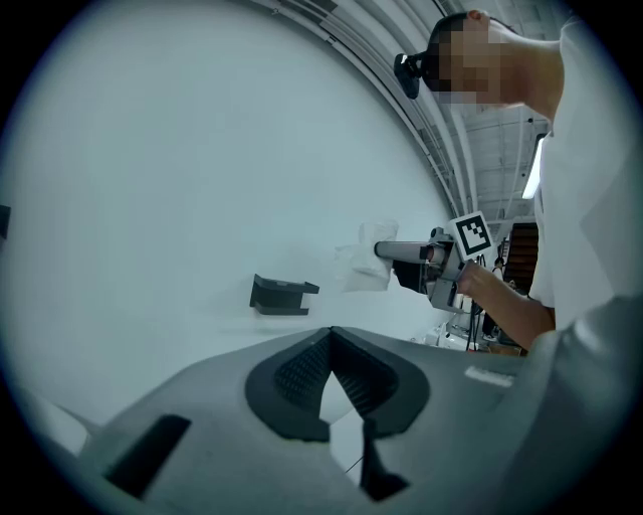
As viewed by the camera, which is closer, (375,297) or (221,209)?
(221,209)

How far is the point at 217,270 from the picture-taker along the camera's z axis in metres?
0.343

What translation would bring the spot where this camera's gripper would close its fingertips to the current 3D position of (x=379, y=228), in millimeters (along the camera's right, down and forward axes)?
(85, -99, 138)

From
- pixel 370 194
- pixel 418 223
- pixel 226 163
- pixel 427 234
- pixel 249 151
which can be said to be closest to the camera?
pixel 226 163

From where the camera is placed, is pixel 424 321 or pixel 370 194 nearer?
pixel 370 194

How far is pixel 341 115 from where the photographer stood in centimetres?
59.6

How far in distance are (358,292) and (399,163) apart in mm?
987

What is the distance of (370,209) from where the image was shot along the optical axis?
28.52 inches

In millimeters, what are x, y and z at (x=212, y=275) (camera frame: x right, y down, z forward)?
(-285, 49, 335)

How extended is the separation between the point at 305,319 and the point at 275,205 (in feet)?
1.290

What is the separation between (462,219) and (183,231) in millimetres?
560

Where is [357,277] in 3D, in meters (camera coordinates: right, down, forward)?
(0.056, 0.036, 0.252)

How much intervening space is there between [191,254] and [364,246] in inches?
15.52

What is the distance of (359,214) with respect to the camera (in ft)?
2.202

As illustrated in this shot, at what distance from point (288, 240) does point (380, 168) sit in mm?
718

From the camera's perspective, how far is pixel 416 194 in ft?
3.764

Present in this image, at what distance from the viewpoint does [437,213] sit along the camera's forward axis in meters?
1.629

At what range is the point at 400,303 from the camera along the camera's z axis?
97.0 cm

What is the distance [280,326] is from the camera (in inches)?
17.84

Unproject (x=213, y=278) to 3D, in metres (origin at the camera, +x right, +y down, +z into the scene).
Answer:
(-0.283, 0.057, 0.336)

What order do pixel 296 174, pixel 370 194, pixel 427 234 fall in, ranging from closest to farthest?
1. pixel 296 174
2. pixel 370 194
3. pixel 427 234

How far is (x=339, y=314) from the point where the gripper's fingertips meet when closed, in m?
0.536

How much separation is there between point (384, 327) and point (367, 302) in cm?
28.7

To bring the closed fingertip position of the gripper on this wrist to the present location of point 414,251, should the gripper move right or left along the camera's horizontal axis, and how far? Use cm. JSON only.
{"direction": "right", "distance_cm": 12.8}

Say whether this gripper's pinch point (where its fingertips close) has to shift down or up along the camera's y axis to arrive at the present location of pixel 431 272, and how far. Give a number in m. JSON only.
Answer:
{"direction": "up", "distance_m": 0.024}

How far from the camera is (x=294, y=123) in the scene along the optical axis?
452 millimetres

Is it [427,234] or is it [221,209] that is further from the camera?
[427,234]
